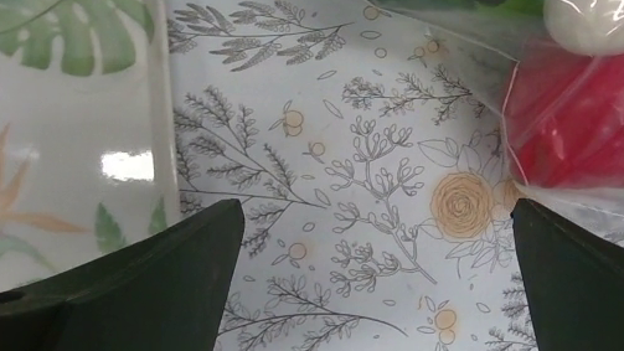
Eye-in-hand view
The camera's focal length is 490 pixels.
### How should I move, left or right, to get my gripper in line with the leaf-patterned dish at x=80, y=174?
left

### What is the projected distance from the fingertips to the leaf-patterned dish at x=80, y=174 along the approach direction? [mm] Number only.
53

